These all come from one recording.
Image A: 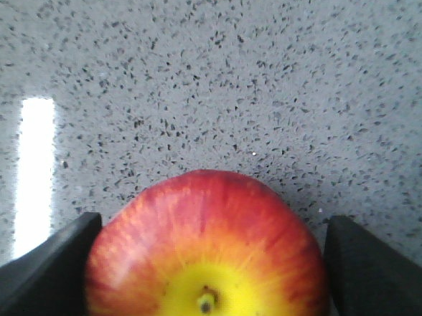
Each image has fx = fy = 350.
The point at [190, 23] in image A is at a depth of 167 mm.
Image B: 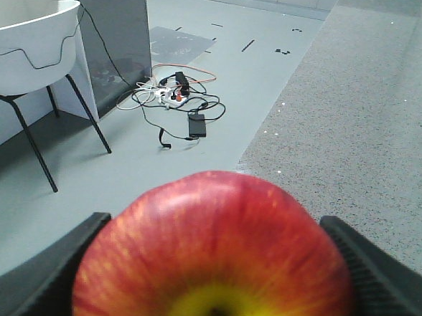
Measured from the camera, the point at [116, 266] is 87 mm away.
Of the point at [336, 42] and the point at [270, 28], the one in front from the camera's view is the point at [336, 42].
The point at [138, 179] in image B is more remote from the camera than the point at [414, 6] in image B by 469 mm.
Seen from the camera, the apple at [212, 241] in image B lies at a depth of 86 mm.
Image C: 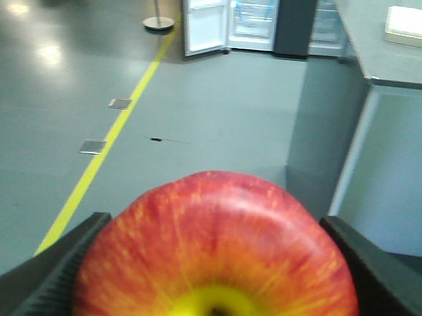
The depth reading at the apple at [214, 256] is 82 mm.
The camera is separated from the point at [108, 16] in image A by 171 mm.
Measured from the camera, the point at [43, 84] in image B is 1546 mm away.
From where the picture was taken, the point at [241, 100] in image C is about 2360 mm away.
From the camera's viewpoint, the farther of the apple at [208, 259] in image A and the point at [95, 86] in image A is the point at [95, 86] in image A.
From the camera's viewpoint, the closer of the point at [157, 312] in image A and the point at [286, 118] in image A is the point at [157, 312] in image A.
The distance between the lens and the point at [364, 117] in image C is 756 mm.
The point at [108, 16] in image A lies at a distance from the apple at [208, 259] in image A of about 133 mm.
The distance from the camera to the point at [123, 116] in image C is 2192 mm.
